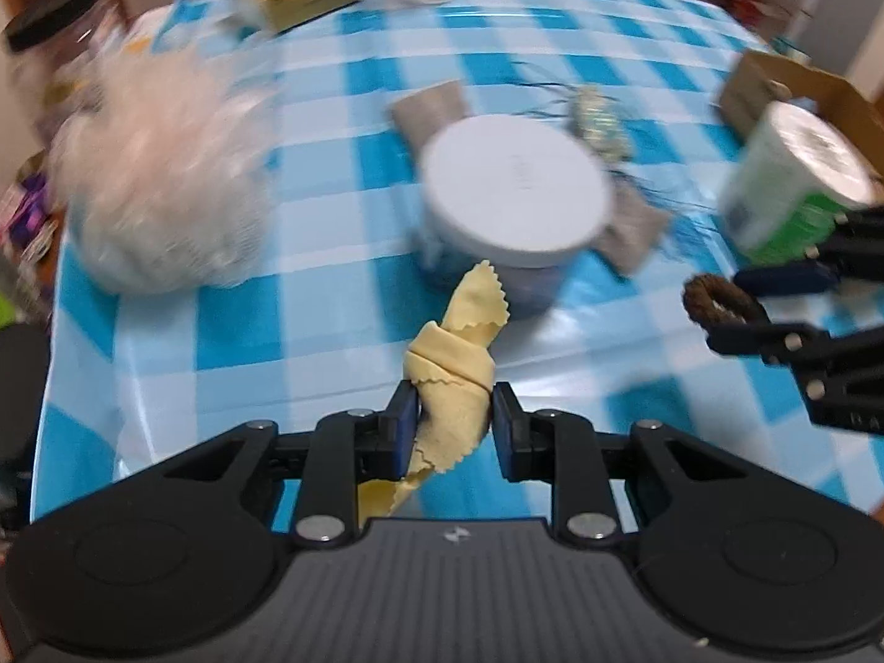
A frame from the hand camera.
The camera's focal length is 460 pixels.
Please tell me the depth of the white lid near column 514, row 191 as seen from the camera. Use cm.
Roughly 21.9 centimeters
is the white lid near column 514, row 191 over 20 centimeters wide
No
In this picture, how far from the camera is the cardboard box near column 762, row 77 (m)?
Roughly 0.335 meters
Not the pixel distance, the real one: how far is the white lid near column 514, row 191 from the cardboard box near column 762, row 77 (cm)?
Roughly 32.3 centimeters
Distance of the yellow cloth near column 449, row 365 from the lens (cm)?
Roughly 14.1 centimeters
